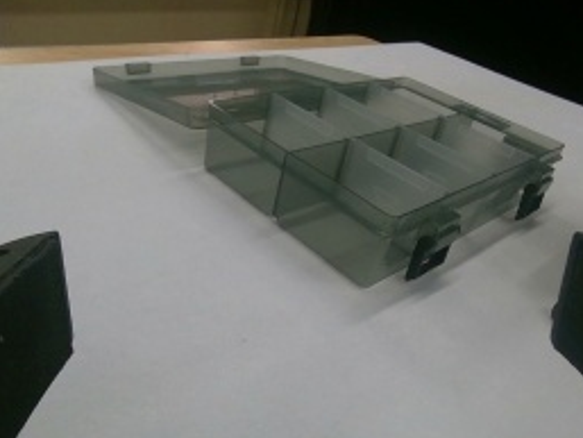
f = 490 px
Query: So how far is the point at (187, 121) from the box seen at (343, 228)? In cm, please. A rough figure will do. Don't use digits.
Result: Thirteen centimetres
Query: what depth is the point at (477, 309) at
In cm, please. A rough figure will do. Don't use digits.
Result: Twenty-three centimetres
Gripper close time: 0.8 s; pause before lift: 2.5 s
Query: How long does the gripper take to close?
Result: The gripper takes 0.8 s to close.
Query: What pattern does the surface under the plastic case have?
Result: None, it's plain
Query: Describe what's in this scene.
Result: An open, see-through plastic case with divided compartments sits on a white surface, and its compartments look empty. Its lid is folded back behind it. Dark gripper fingers show at the left and right edges of the photo.
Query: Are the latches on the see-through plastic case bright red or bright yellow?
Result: Black
